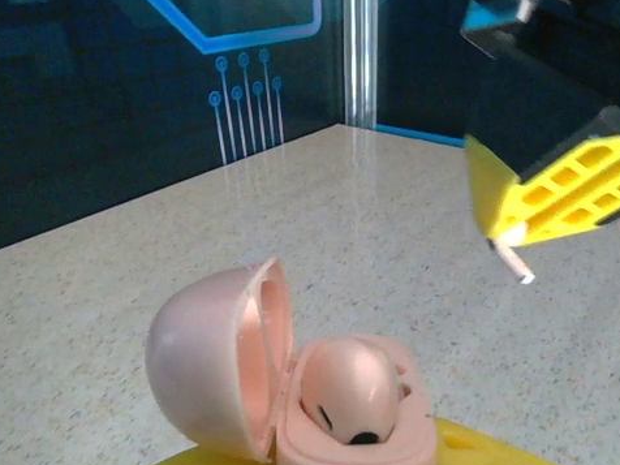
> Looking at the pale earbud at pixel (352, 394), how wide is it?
Just about 0.013 m.
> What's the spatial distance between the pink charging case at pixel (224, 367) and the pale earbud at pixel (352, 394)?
approx 0.015 m
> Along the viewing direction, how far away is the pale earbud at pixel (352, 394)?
Roughly 0.060 m.
